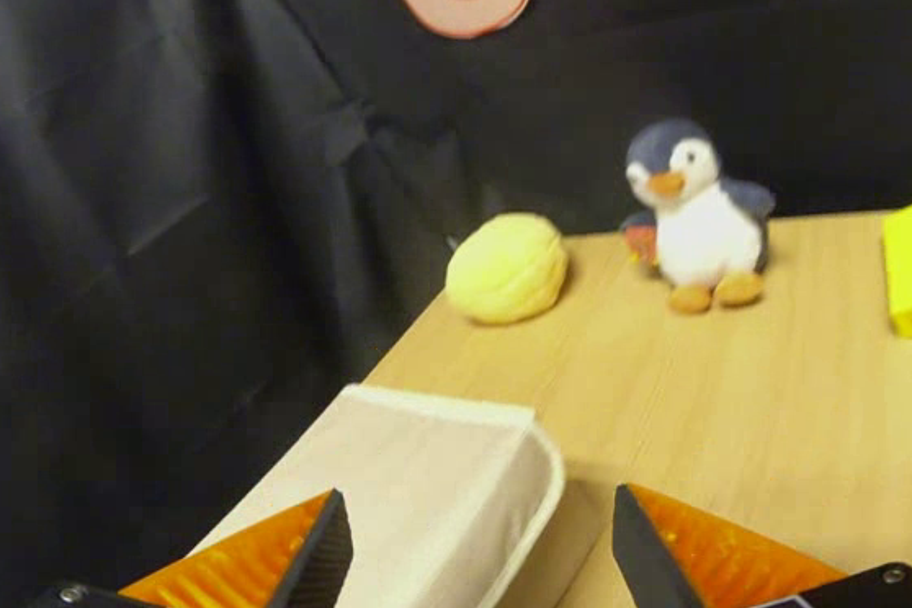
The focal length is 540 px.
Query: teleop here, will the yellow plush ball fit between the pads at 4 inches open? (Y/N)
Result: N.
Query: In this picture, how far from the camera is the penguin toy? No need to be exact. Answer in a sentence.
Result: The camera's distance to the penguin toy comes out to 21 inches.
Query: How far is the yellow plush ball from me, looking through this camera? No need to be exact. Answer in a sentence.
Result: The yellow plush ball lies at roughly 26 inches from the camera.
